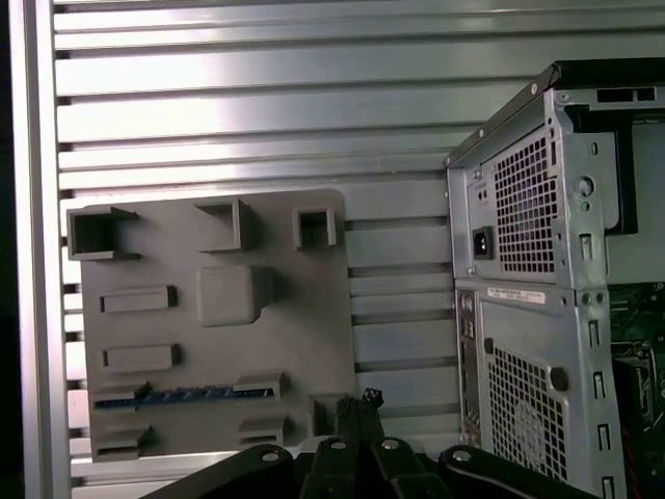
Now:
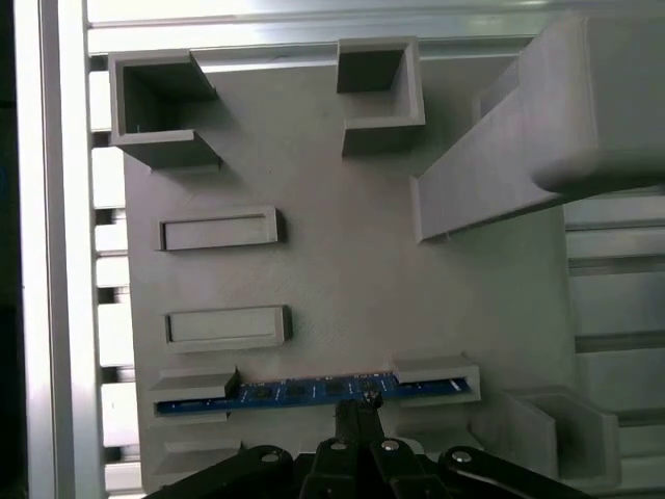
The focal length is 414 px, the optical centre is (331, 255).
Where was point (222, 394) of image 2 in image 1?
[133, 397]
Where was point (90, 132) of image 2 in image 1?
[61, 237]
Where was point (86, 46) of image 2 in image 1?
[58, 183]
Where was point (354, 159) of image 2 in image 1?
[218, 256]
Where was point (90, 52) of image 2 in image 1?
[61, 187]
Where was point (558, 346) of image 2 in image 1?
[343, 368]
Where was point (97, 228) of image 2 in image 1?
[65, 296]
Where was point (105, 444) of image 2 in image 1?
[70, 426]
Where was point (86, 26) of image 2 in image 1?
[58, 171]
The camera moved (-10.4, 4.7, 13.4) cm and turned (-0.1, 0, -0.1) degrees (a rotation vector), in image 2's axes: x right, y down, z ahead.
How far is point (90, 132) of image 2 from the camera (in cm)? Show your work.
Match in image 1: (61, 237)
Lens distortion: small
With the camera's turn undone = (61, 237) rotated by (0.1, 0, 0.1) degrees = (61, 236)
Disparity in y = 236 - 132 = 104 px
Pixels from centre = 236 - 255 = -19 px
Depth = (focal length × move down - pixels from centre × move ahead) / disparity = (414 × 4.7 - (-19) × 13.4) / 104 = (1945.8 - (-254.6)) / 104 = 2200.4 / 104 = 21.2 cm
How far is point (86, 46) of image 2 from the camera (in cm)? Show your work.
Match in image 1: (58, 183)
Lens distortion: small
With the camera's turn undone = (58, 183) rotated by (0.1, 0, 0.1) degrees = (58, 182)
Disparity in y = 182 - 46 = 136 px
Pixels from centre = 182 - 255 = -73 px
Depth = (focal length × move down - pixels from centre × move ahead) / disparity = (414 × 4.7 - (-73) × 13.4) / 136 = (1945.8 - (-978.2)) / 136 = 2924 / 136 = 21.5 cm
